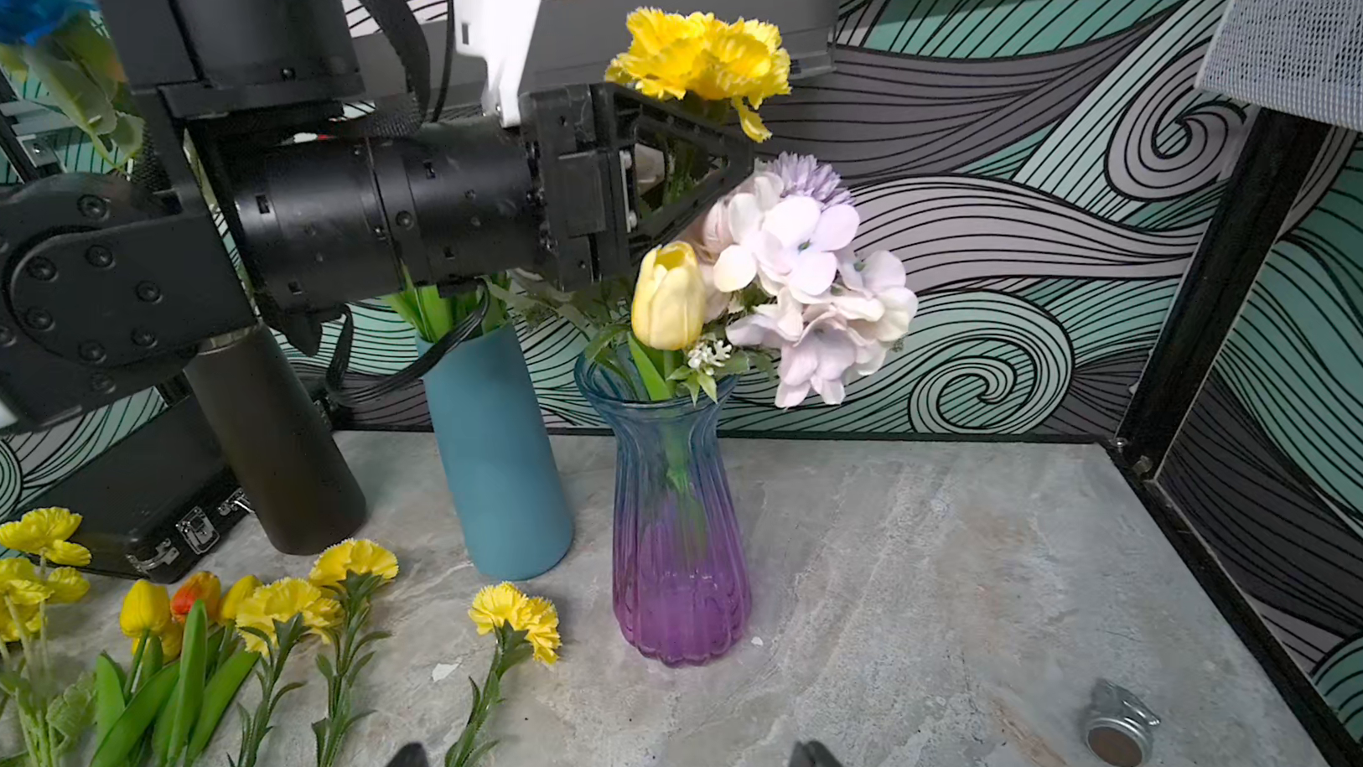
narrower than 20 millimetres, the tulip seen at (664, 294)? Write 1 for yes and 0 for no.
0
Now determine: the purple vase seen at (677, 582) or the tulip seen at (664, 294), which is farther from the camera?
purple vase
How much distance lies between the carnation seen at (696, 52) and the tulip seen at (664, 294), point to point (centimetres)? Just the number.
8.8
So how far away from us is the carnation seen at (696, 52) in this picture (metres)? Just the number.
0.225
